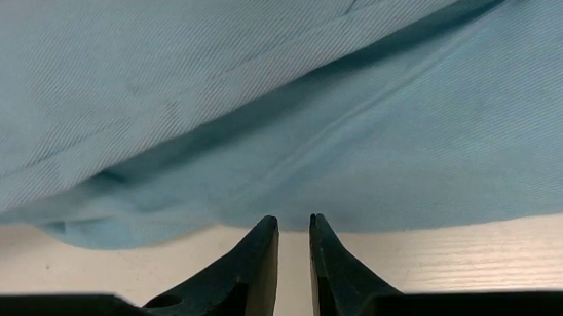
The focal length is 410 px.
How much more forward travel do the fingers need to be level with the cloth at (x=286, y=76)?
Approx. 56 mm.

